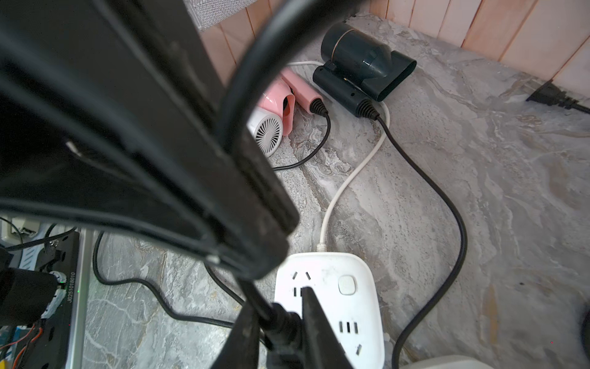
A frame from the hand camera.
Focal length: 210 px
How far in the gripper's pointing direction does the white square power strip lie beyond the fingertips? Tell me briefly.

It's 7.9cm.

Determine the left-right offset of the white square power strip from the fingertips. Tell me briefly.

5.3cm right or so.

